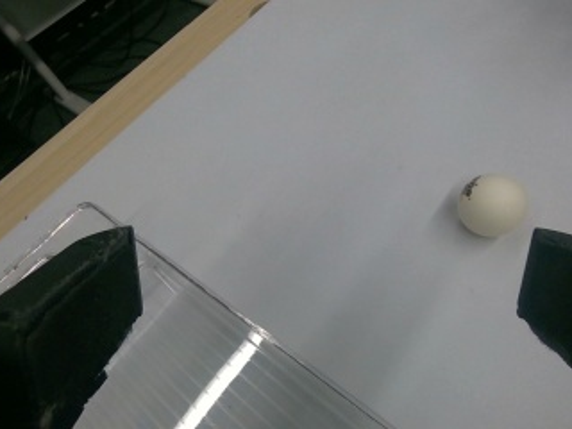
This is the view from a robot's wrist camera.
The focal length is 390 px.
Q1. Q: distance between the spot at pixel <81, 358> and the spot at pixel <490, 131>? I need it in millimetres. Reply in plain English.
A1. My estimate is 317 millimeters.

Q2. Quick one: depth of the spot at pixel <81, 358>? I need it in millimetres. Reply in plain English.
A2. 64 millimeters from the camera.

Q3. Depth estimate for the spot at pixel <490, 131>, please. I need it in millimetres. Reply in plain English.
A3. It's about 299 millimeters away.

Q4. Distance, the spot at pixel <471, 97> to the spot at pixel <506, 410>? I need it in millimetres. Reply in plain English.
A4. About 238 millimeters.

